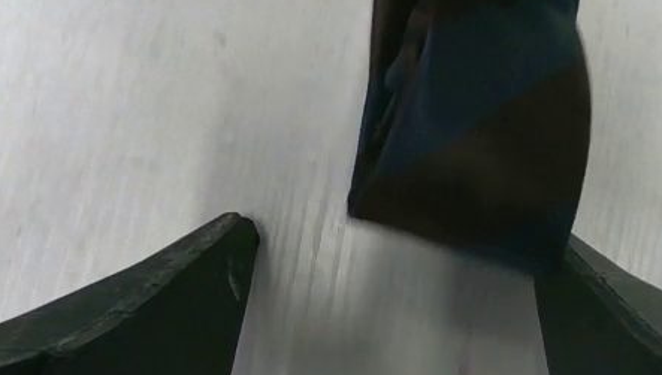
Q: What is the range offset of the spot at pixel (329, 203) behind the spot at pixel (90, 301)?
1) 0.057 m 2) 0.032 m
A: 1) 0.057 m
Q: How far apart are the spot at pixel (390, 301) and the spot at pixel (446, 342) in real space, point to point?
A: 0.016 m.
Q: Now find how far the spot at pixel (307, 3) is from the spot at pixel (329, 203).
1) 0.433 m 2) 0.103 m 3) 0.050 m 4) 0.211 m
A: 3) 0.050 m
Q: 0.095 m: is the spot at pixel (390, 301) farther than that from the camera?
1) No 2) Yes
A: 2) Yes
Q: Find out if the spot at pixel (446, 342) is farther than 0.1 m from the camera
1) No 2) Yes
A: 2) Yes
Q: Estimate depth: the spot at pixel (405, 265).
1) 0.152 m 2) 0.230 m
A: 1) 0.152 m
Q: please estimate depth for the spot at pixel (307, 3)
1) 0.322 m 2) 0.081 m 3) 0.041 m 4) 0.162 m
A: 4) 0.162 m
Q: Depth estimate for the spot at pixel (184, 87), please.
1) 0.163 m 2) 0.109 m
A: 1) 0.163 m
